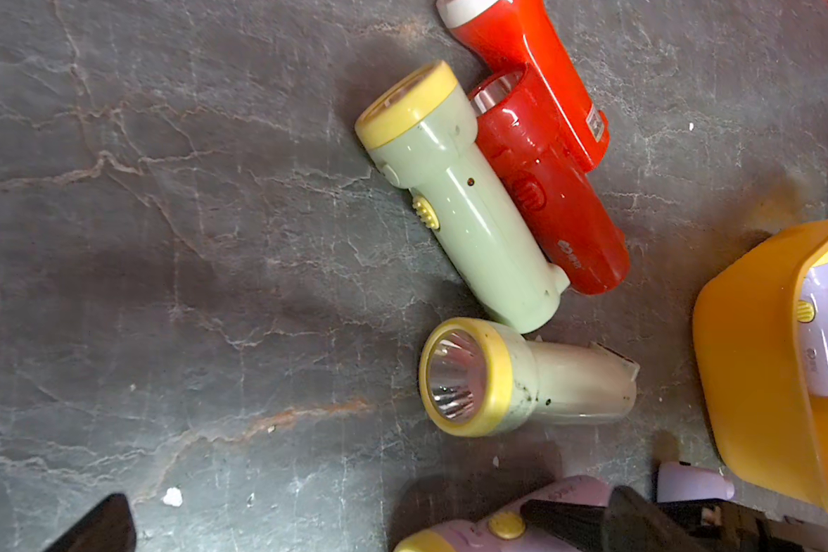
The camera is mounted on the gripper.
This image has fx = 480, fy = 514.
Which side of the orange-yellow plastic tray at (807, 446) do I nudge, left or right, so it ends up farther from the middle of the image?
Answer: left
If the red flashlight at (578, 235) were moved farther out on its current side of the gripper, which way would it go in the image, left or right?
Answer: right
Suppose a robot must pull the red flashlight, not push it, so it lines up with the image centre. Which side of the red flashlight should the gripper hold, left or right?
Answer: left
